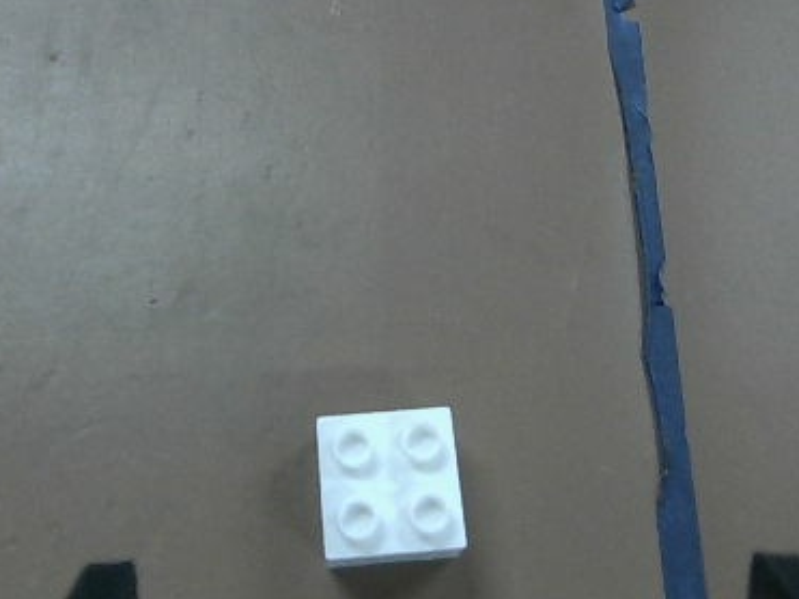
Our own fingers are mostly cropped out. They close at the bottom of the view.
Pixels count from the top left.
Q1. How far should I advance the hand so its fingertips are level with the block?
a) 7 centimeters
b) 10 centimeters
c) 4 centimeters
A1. a) 7 centimeters

